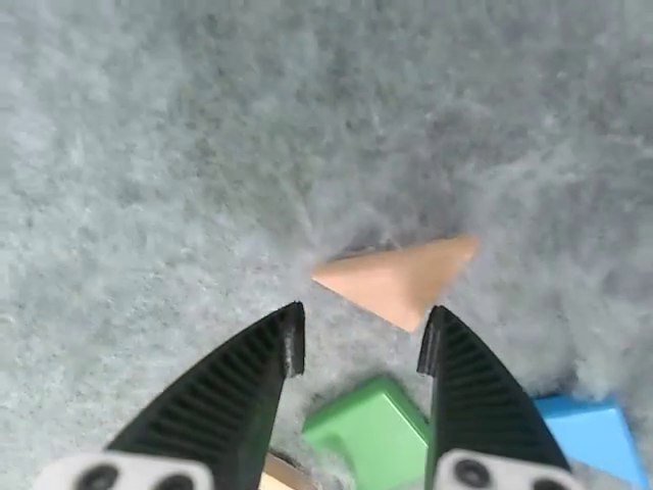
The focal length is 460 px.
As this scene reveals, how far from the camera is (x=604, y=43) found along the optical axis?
0.10 meters

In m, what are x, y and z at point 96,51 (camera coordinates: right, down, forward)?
(-0.062, -0.052, 0.128)

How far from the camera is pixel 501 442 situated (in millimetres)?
81

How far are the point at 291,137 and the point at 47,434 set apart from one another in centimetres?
17.5

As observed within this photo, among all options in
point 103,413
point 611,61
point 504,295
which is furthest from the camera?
point 103,413

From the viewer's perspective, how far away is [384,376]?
15.1cm

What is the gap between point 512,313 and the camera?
0.438ft

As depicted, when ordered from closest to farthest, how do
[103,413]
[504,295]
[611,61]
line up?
[611,61], [504,295], [103,413]

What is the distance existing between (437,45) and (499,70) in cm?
1.6

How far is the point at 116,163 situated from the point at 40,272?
56 mm

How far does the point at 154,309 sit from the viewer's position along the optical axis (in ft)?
0.53

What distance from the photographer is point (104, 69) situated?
13.0 cm

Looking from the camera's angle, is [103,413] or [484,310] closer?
[484,310]

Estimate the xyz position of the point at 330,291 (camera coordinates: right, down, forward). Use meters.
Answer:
(0.003, 0.016, 0.143)

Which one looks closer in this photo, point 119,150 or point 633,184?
point 633,184

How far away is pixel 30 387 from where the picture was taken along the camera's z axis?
190mm

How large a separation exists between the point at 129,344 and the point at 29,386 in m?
0.06

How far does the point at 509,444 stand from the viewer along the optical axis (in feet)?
0.27

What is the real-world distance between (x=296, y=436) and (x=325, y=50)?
131mm

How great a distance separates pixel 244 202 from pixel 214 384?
59mm

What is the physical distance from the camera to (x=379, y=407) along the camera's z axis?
0.15 metres

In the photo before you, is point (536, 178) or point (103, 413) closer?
point (536, 178)

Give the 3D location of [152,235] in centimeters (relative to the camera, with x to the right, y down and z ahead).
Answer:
(-5.4, -0.1, 14.8)
